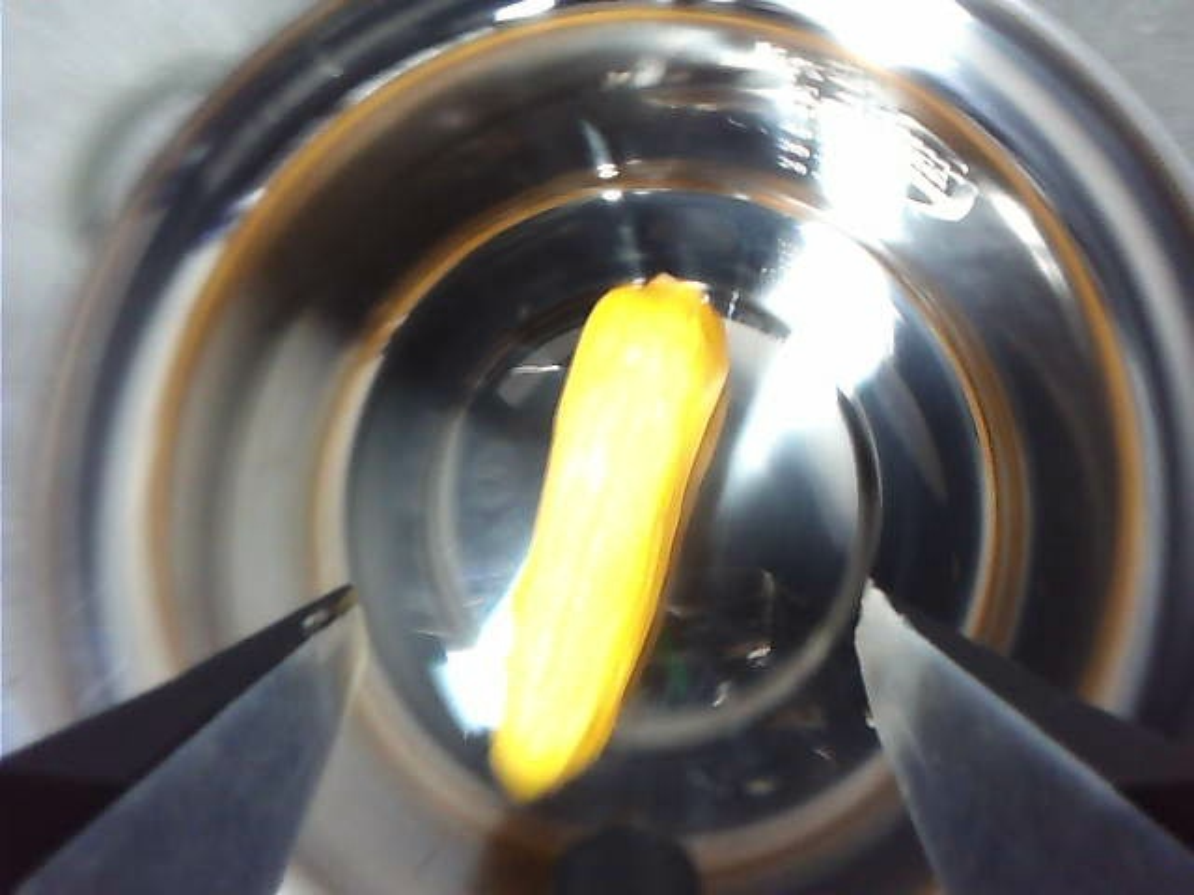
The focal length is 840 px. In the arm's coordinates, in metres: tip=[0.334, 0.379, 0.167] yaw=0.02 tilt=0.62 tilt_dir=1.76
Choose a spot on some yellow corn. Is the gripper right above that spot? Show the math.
Yellow corn: at (607, 532)
Spot straight below the gripper: (640, 620)
Error right in the picture ≈ -0.008 m
Error up in the picture ≈ 0.020 m
Picture right, in the arm's axes = (cos(yaw), sin(yaw)) = (cos(0.02), sin(0.02)) = (1.000, 0.020)
Picture up, in the arm's axes = (-sin(yaw), cos(yaw)) = (-0.020, 1.000)
Move = error right × picture right + error up × picture up = -0.008 × (1.000, 0.020) + 0.020 × (-0.020, 1.000) = (-0.008, 0.020) m
Target = tip + move = (0.334, 0.379) + (-0.008, 0.020) = (0.326, 0.399) m
Length of the move = √((-0.008)² + 0.020²) = 0.022 m
Lined up (within 0.02 m)? 0.022 ≥ 0.02, so no
